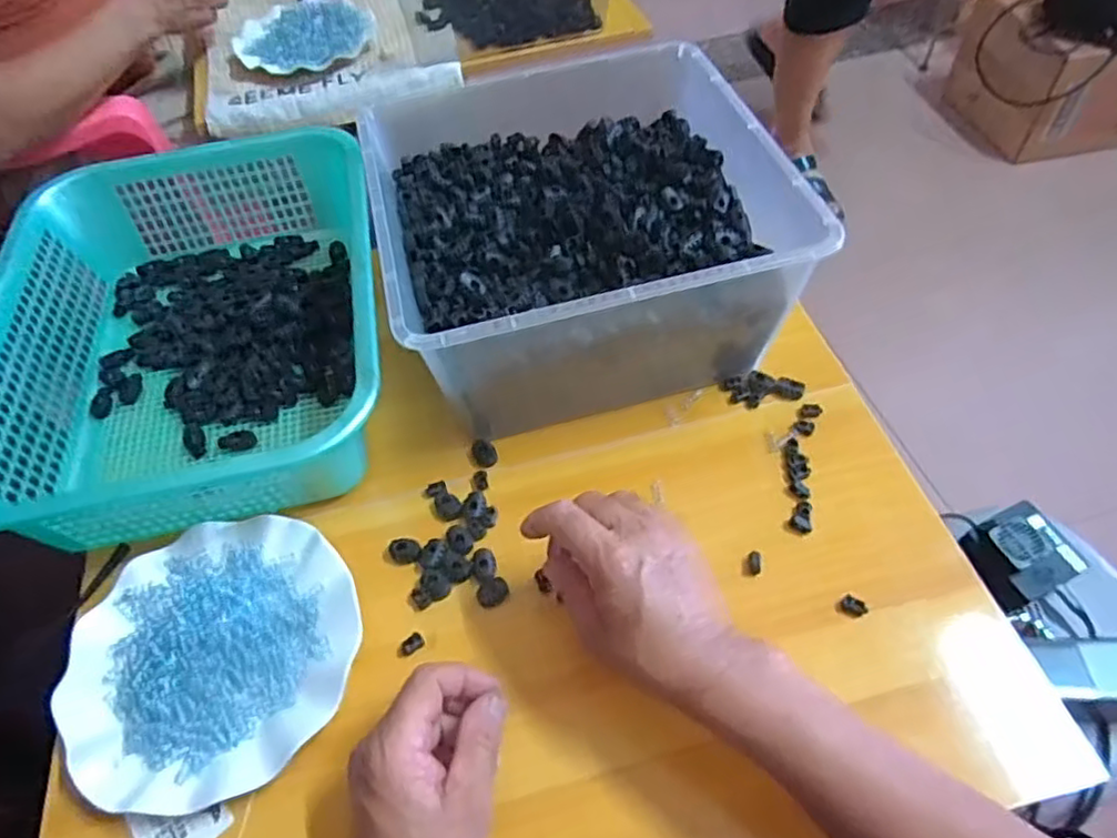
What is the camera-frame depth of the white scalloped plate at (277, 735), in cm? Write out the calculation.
Edges: (70, 644), (361, 644)
Real size parallel to the image plane ≈ 18.7 cm
Apparent size = 361 - 70 = 291 px
Focal length ≈ 710 px
Depth = focal length × real size / apparent size = 710 × 18.7 / 291 = 45.6 cm
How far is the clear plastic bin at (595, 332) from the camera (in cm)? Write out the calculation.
Edges: (390, 329), (843, 225)
Real size parallel to the image plane ≈ 38.4 cm
Apparent size = √((843 - 390)² + (329 - 225)²) = 465 px
Depth = focal length × real size / apparent size = 710 × 38.4 / 465 = 58.6 cm
